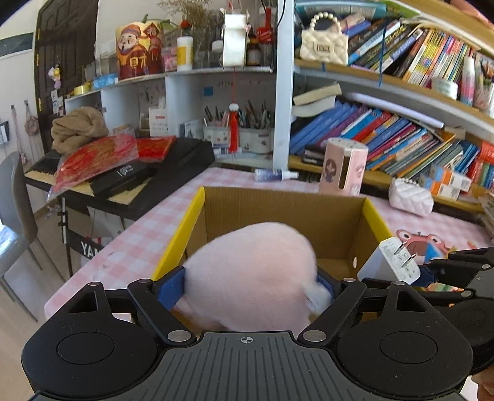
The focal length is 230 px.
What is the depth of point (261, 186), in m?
0.569
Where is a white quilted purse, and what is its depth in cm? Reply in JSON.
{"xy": [324, 46], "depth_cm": 41.9}
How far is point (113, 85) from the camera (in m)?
0.731
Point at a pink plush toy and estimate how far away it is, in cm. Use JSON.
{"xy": [253, 279], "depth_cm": 11.1}
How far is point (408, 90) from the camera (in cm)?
44.6
